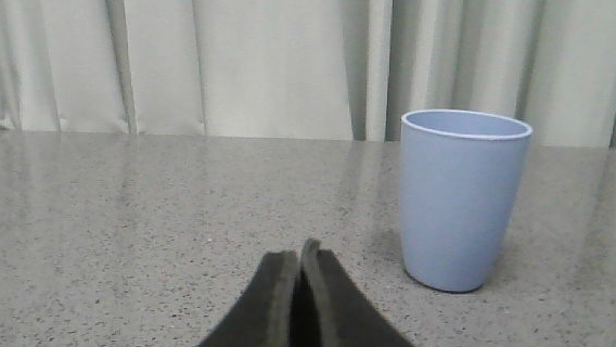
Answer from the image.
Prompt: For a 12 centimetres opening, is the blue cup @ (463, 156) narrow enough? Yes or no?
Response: yes

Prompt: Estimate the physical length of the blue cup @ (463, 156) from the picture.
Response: 12.1 centimetres

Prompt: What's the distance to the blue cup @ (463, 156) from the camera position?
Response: 30.3 centimetres

